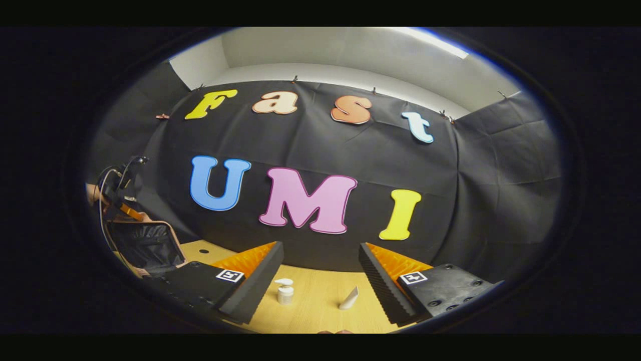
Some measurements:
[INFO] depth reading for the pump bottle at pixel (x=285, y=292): 38 cm.
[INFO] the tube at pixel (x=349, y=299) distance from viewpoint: 36 cm.
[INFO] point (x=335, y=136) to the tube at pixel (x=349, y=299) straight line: 75 cm.
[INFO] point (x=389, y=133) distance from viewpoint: 65 cm.
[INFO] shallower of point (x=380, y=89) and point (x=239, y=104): Point (x=239, y=104).
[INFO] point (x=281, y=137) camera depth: 66 cm.
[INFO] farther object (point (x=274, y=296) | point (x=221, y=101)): Point (x=221, y=101).
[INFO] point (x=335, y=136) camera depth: 66 cm.
